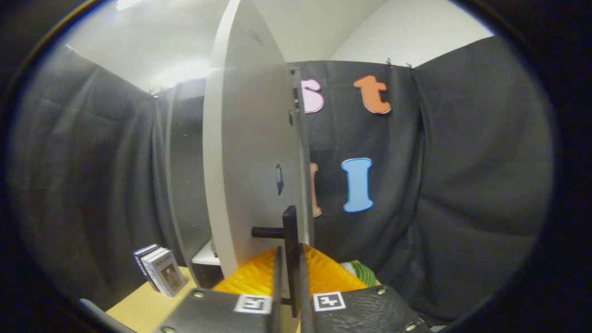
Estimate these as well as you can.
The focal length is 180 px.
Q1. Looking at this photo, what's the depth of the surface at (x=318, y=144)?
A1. approximately 0.866 m

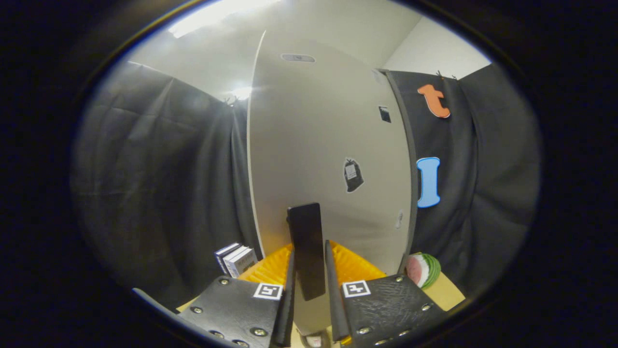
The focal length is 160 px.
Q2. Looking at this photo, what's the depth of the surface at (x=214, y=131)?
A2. approximately 0.859 m

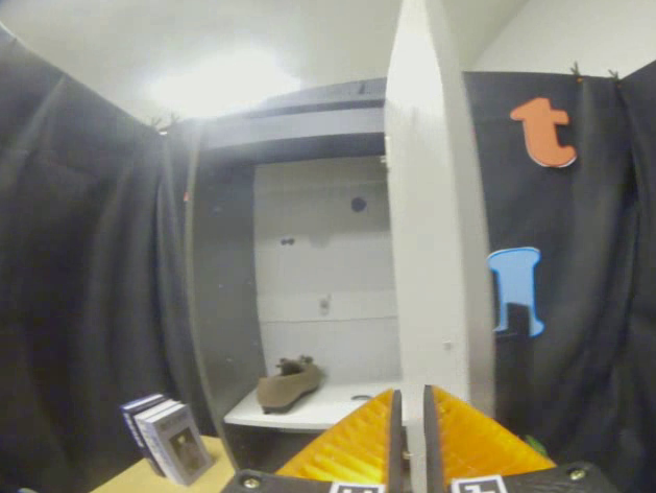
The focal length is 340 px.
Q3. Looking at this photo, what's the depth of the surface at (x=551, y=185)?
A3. approximately 0.786 m

